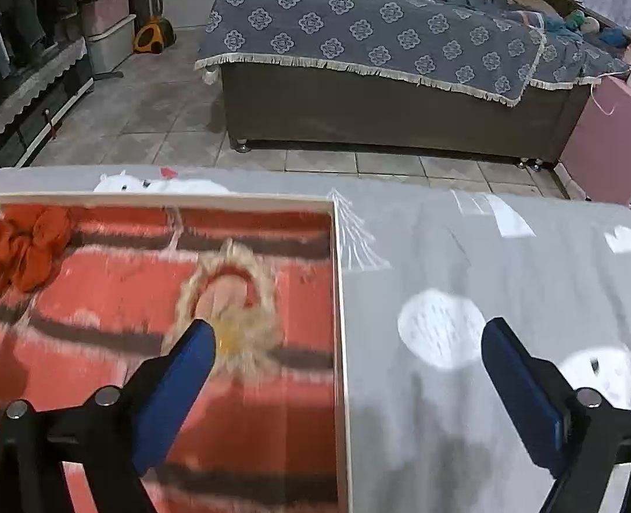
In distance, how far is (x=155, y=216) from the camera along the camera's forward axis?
25.4 centimetres

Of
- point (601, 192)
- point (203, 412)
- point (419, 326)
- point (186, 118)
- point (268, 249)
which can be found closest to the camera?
point (203, 412)

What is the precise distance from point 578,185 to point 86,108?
9.361ft

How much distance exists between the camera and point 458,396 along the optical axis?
185 millimetres

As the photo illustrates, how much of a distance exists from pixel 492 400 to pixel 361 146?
1531 mm

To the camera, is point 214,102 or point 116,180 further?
point 214,102

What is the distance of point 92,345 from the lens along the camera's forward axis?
0.197m

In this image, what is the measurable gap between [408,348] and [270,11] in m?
1.220

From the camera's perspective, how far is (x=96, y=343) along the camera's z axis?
199 millimetres

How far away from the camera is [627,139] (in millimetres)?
999

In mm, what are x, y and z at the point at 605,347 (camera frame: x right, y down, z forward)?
(210, 73, 194)

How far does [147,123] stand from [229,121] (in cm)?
64.2

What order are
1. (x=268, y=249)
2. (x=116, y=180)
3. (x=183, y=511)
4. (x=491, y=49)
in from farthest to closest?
(x=491, y=49) > (x=116, y=180) > (x=268, y=249) > (x=183, y=511)

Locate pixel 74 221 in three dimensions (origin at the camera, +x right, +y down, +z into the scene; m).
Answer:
(-0.205, -0.024, 0.252)

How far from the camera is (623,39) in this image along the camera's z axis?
135.0 centimetres

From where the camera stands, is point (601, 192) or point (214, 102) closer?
point (601, 192)

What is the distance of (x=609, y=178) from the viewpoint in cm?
115.7

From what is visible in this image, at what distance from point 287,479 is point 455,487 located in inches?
3.47

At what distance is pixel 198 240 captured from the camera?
255 mm

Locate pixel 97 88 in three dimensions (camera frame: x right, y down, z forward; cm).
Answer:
(-157.5, -113.1, 198.9)

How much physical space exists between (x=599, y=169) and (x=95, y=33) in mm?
3171

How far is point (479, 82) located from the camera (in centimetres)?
120.0

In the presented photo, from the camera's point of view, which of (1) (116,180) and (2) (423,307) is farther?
(1) (116,180)
